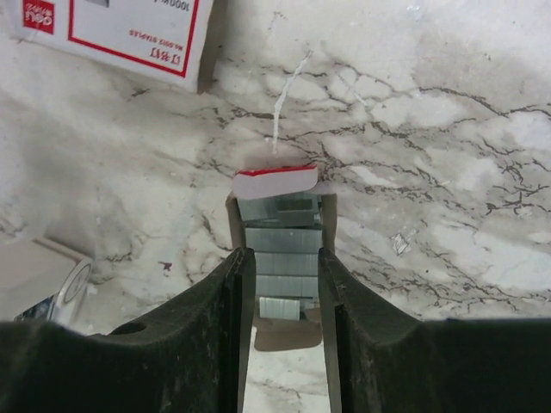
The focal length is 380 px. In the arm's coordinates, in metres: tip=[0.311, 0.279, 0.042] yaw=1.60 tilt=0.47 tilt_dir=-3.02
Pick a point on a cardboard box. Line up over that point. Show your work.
Cardboard box: pixel (155, 36)
Spot straight below the gripper: (287, 241)
Error right in the image ≈ -0.043 m
Error up in the image ≈ 0.081 m
Image right, in the arm's axes = (cos(yaw), sin(yaw)) = (cos(1.60), sin(1.60)) = (-0.029, 1.000)
Image up, in the arm's axes = (-sin(yaw), cos(yaw)) = (-1.000, -0.029)
Move = error right * image right + error up * image up = -0.043 * (-0.029, 1.000) + 0.081 * (-1.000, -0.029) = (-0.080, -0.045) m
New position = tip + move = (0.311, 0.279) + (-0.080, -0.045) = (0.231, 0.234) m
Distance to move = sqrt((-0.080)^2 + (-0.045)^2) = 0.092 m
Lined up to begin with (within 0.02 m)? 0.092 >= 0.02, so no
